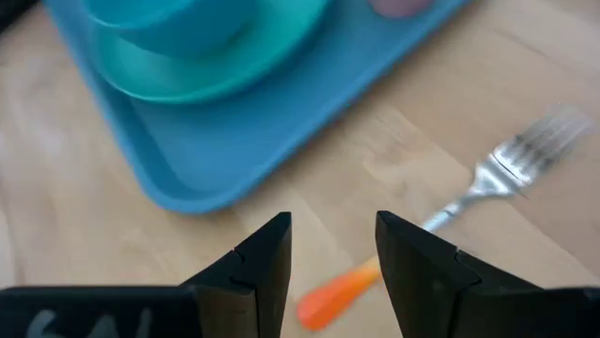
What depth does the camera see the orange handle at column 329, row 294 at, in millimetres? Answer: around 191 mm
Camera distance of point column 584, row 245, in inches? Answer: around 6.4 in
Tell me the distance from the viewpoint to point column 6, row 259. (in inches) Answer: around 11.3 in
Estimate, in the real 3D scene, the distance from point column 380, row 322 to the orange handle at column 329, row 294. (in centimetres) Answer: around 3.4 cm
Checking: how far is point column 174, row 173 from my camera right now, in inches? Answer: around 10.2 in
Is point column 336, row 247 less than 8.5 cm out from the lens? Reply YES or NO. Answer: NO
